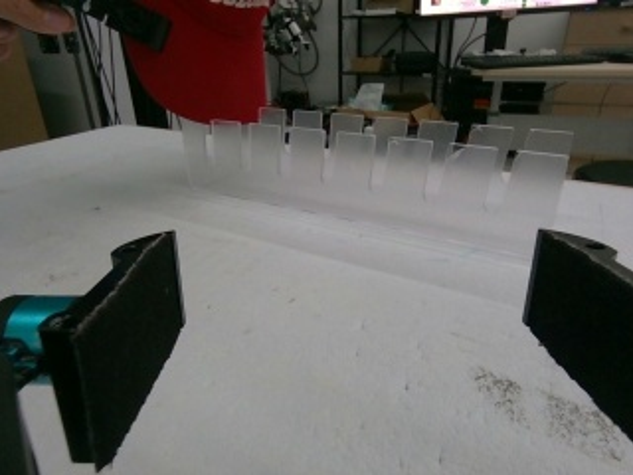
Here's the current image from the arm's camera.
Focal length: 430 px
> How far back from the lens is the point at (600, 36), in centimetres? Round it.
It's roughly 203 centimetres from the lens.
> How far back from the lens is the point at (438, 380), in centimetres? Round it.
It's roughly 18 centimetres from the lens.
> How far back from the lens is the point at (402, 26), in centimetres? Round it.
It's roughly 311 centimetres from the lens.
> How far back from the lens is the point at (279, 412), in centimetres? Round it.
It's roughly 17 centimetres from the lens.
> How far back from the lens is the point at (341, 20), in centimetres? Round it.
It's roughly 309 centimetres from the lens.
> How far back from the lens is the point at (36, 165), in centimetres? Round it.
It's roughly 48 centimetres from the lens.
